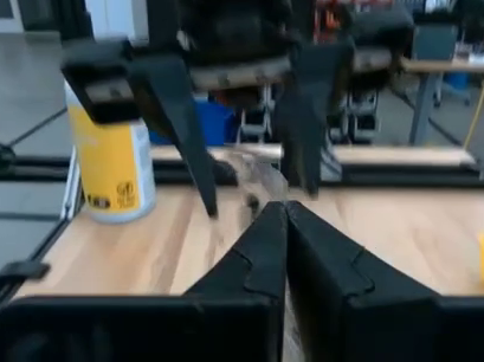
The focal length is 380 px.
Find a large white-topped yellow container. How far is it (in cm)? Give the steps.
Location: (113, 144)
Opposite edges: (79, 156), (150, 142)
Span in the image = sqrt((150 - 79)^2 + (156 - 142)^2) = 72 px
Actual span ≈ 10.2 cm
Depth = focal length * actual span / span in the image = 380 * 10.2 / 72 = 53.8 cm
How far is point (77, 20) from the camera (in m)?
0.58
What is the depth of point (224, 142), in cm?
234.9
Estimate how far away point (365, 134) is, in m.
2.35
